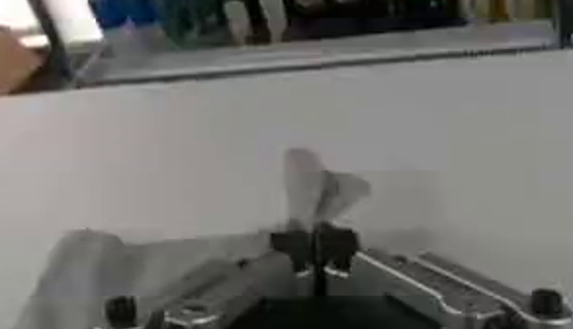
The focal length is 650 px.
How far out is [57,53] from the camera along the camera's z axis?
216.3 centimetres

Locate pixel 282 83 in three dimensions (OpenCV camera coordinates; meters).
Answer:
(-0.002, -0.043, 0.338)

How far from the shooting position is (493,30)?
1.06 meters

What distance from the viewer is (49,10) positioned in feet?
6.96

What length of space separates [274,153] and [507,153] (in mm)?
101

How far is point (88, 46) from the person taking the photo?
216.9 centimetres

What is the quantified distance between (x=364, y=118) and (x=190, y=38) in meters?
1.01

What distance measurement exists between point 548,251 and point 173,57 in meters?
1.13

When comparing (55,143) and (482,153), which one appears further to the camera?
(55,143)

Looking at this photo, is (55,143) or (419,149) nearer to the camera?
(419,149)

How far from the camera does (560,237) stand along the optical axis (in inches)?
8.65

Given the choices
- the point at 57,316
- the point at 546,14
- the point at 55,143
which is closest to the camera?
the point at 57,316

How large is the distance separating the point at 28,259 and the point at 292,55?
3.048 ft

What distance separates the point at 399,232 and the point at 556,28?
0.88 metres

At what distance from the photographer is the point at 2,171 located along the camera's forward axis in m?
0.35

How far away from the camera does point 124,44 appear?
4.334ft

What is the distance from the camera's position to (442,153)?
0.874 feet

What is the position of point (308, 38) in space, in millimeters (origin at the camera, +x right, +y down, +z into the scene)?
(39, -231, 1174)

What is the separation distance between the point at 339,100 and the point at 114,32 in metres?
1.09

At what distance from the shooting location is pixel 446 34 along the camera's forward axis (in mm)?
1088

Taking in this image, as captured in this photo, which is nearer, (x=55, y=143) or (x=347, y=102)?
(x=347, y=102)

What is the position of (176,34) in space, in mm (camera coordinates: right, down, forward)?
(-216, -256, 1261)

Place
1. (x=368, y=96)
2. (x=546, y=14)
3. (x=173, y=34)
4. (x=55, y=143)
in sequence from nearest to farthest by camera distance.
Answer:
(x=368, y=96) < (x=55, y=143) < (x=546, y=14) < (x=173, y=34)
